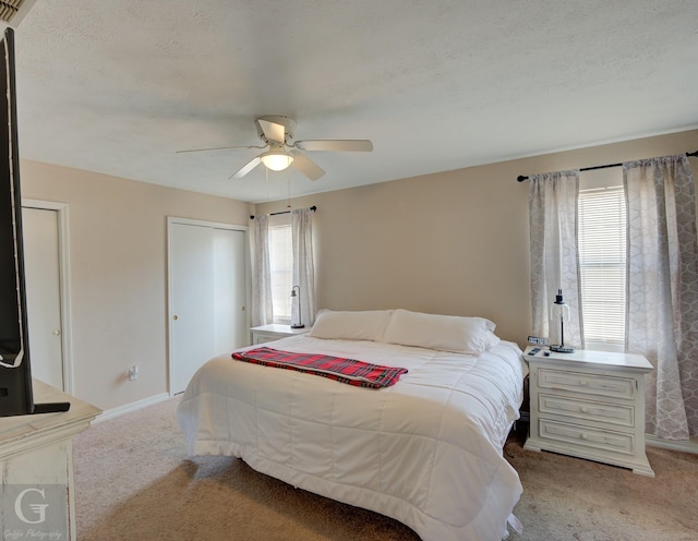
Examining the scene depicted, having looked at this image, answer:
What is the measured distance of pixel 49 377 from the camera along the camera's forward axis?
3.15 m

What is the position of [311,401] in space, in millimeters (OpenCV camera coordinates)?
(-220, 770, 2045)

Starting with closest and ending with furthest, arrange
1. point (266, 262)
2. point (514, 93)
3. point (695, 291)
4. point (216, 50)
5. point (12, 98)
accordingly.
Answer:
point (12, 98)
point (216, 50)
point (514, 93)
point (695, 291)
point (266, 262)

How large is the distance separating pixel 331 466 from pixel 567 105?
2.67m

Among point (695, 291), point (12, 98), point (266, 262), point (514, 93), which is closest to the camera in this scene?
point (12, 98)

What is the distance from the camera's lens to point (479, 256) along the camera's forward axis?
3510 mm

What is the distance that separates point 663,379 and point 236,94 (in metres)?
3.61

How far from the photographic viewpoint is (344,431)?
1.91 metres

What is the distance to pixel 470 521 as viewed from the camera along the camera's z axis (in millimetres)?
1541

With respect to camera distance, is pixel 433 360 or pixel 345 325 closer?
pixel 433 360

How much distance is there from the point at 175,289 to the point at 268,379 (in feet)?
8.23

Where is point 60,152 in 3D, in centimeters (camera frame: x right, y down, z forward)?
(-240, -98, 290)

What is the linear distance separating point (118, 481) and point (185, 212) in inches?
114

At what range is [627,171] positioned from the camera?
2.83 m

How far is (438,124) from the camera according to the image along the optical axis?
2.53 metres

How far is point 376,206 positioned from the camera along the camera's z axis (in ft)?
13.5

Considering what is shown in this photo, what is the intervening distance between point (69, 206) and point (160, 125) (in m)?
1.65

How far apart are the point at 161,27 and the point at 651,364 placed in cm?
377

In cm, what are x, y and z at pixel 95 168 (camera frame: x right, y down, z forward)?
(-244, -98, 336)

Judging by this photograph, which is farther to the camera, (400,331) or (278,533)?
(400,331)

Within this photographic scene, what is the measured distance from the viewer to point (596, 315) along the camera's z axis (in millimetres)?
3012

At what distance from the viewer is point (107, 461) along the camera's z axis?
2662 millimetres

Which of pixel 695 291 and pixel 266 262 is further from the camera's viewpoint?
pixel 266 262
